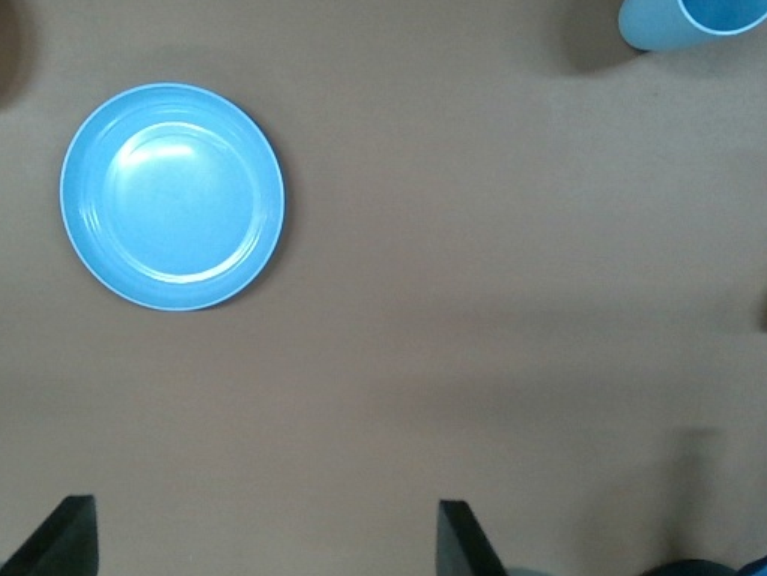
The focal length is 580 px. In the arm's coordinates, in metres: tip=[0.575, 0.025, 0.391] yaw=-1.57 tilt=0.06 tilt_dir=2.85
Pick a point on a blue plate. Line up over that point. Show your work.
Blue plate: at (173, 194)
Spot straight below the gripper: (302, 294)
Error right in the picture: about -0.118 m
Error up in the picture: about 0.095 m
Picture right, in the arm's axes = (cos(yaw), sin(yaw)) = (cos(-1.57), sin(-1.57)) = (0.001, -1.000)
Picture up, in the arm's axes = (-sin(yaw), cos(yaw)) = (1.000, 0.001)
Move = error right * picture right + error up * picture up = -0.118 * (0.001, -1.000) + 0.095 * (1.000, 0.001) = (0.095, 0.118) m
New position = tip + move = (0.575, 0.025) + (0.095, 0.118) = (0.670, 0.143) m
Length of the move = sqrt(0.095^2 + 0.118^2) = 0.151 m
Lined up already (within 0.02 m)? 0.151 >= 0.02, so no
